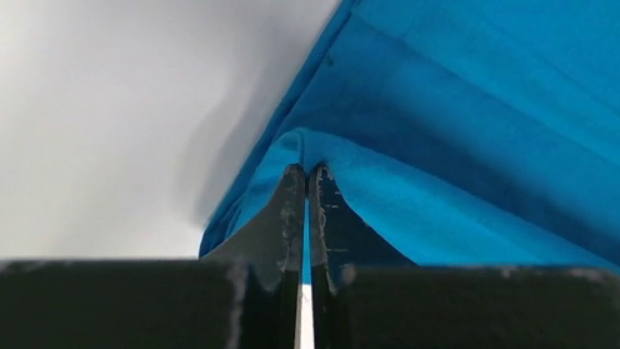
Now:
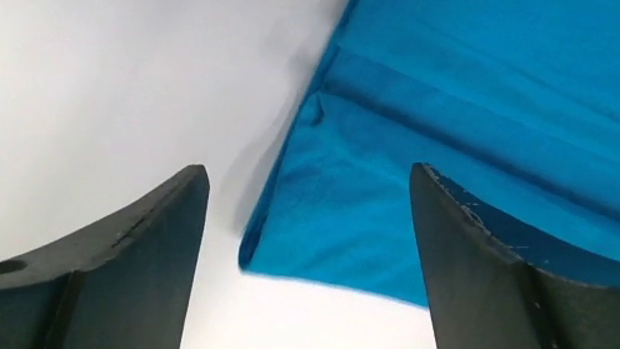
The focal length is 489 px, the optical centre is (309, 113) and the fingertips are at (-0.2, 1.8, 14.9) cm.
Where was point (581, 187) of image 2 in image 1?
[583, 201]
